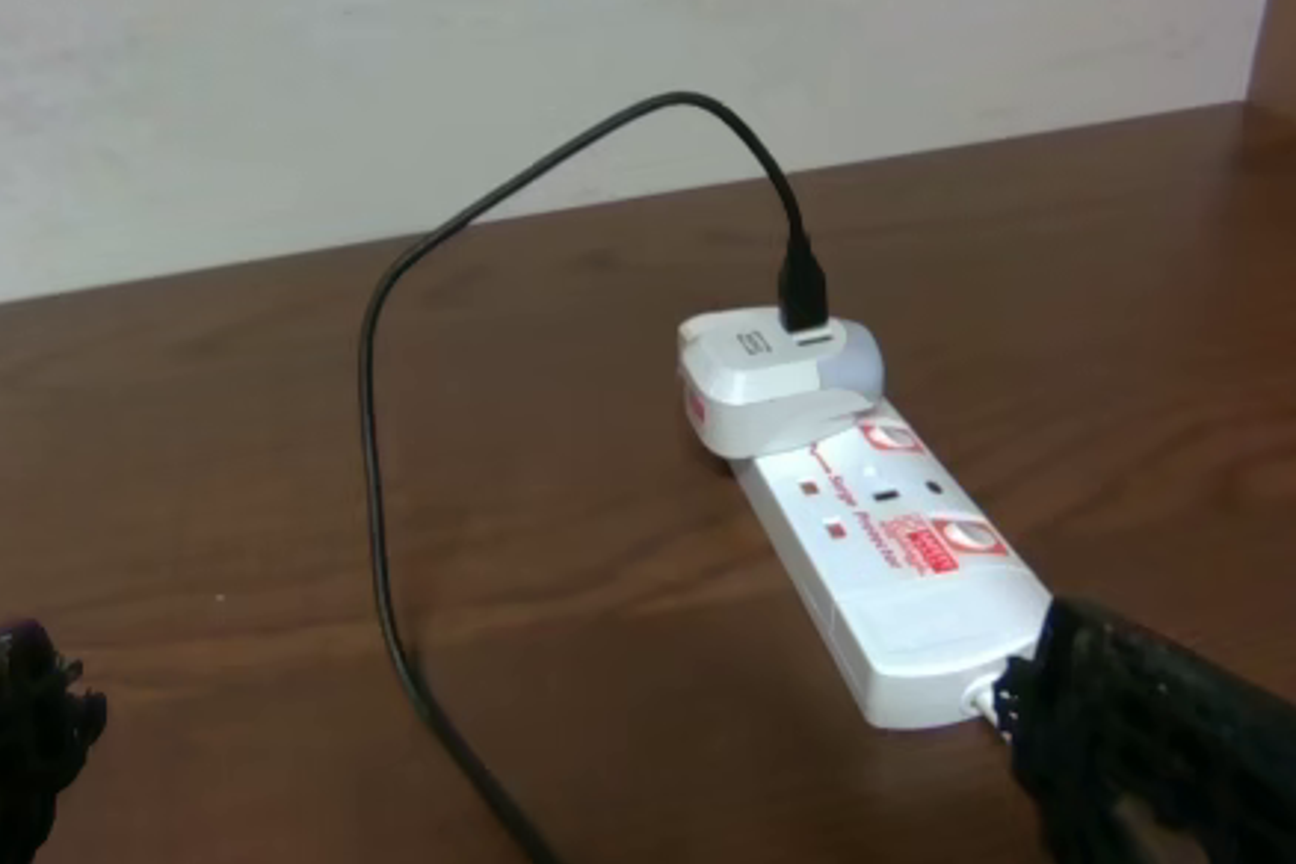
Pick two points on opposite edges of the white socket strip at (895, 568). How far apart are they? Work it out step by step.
Physical size ≈ 6.3 cm
Edges: (813, 612), (985, 521)
Apparent size = sqrt((985 - 813)^2 + (612 - 521)^2) = 195 px
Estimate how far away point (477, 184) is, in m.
0.609
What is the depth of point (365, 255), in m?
0.592
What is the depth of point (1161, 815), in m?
0.074
